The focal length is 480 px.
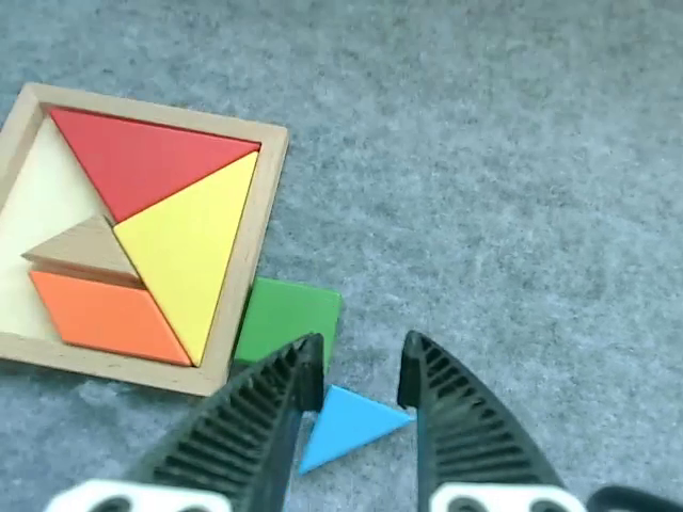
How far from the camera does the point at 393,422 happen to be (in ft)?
0.588

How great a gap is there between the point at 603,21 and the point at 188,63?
22.0 centimetres

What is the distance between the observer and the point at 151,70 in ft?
0.767

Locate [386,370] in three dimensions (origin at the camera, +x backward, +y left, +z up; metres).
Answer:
(-0.194, -0.013, -0.046)

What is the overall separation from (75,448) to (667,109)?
0.306 meters

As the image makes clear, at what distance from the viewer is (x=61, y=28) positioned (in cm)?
24.0

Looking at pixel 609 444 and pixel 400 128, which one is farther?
pixel 400 128

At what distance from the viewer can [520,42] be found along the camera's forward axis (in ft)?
0.828

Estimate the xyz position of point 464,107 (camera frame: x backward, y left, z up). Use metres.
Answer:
(-0.237, -0.054, 0.074)

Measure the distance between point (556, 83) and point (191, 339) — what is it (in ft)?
0.696

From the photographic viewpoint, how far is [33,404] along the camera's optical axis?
0.598ft

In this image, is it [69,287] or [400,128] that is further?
[400,128]

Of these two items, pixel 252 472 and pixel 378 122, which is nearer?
pixel 252 472

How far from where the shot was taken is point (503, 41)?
0.252 meters

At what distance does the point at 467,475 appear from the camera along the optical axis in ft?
0.264

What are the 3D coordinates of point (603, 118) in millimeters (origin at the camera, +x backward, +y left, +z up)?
(-239, -123, 68)

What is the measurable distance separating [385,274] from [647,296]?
114 millimetres

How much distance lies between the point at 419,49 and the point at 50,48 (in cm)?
18.2

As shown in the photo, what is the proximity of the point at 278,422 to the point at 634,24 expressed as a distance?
28.5 centimetres

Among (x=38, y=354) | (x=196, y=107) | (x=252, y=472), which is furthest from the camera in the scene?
(x=196, y=107)

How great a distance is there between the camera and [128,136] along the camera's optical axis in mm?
211

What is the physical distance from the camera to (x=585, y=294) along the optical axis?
0.208 metres

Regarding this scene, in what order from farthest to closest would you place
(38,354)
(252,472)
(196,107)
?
1. (196,107)
2. (38,354)
3. (252,472)
